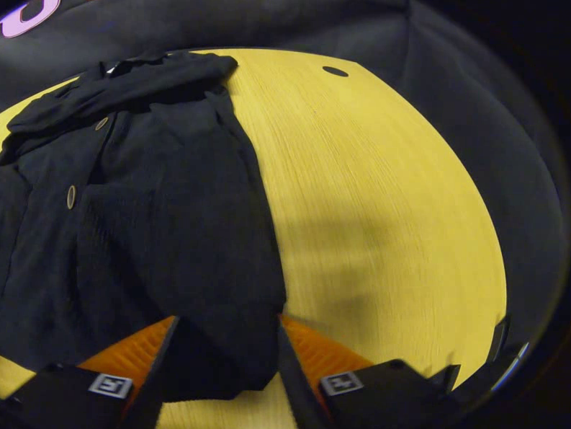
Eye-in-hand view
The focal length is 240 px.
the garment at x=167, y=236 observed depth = 154 mm
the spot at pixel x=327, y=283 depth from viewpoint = 174 mm
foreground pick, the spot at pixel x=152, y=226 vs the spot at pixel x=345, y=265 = The spot at pixel x=152, y=226
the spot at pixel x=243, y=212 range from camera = 176 mm
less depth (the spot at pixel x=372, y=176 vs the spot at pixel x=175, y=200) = The spot at pixel x=175, y=200
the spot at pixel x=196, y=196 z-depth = 173 mm
